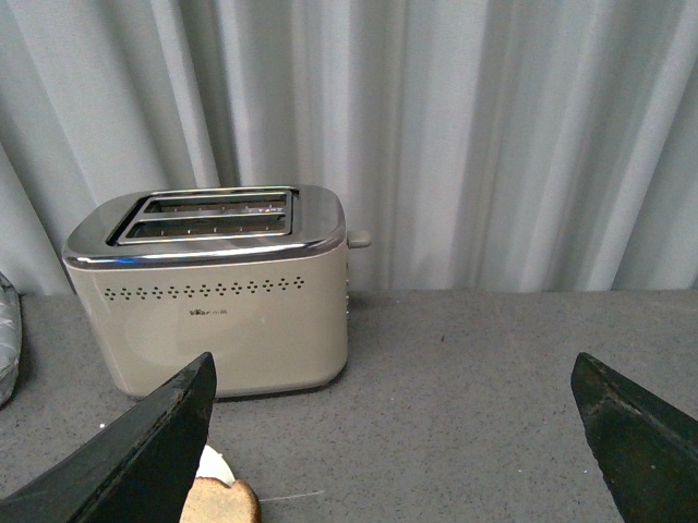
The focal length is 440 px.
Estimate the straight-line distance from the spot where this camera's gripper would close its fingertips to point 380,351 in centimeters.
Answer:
42.2

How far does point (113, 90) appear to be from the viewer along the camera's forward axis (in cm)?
48.7

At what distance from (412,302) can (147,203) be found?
1.165 feet

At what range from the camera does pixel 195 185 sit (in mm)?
570

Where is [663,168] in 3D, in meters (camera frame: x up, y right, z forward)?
(0.131, 0.417, 0.572)

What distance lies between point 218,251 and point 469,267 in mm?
403

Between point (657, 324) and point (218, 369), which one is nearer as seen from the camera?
point (218, 369)

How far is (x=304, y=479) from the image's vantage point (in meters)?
0.375

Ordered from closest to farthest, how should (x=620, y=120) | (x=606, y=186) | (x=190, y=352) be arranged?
(x=190, y=352) → (x=620, y=120) → (x=606, y=186)

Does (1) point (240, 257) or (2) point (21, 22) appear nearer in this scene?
(1) point (240, 257)

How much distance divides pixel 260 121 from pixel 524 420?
0.442 metres

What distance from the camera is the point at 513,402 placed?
447 mm

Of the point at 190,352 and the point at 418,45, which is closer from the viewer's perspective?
the point at 190,352

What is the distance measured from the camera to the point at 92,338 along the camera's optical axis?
53.7 centimetres

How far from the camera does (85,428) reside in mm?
422

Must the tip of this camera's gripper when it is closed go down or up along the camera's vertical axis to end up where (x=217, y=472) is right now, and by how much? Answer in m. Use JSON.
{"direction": "down", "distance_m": 0.150}

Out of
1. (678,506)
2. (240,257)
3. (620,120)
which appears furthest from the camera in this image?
(620,120)

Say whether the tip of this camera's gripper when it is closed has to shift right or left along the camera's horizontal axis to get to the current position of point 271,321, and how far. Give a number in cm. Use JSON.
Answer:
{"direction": "left", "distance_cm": 7.9}

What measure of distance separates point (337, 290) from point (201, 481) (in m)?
0.194

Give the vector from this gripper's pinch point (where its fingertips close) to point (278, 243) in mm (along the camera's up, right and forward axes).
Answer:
(42, -68, 266)

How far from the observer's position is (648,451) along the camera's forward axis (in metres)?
0.077

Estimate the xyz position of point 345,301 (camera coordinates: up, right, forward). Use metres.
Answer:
(-0.034, -0.005, 0.429)

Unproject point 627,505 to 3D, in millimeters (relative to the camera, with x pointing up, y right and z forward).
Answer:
(-46, 53, 83)

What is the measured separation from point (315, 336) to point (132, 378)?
18.4 centimetres

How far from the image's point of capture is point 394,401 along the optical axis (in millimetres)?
449

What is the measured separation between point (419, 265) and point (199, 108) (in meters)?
0.358

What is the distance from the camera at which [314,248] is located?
1.207 ft
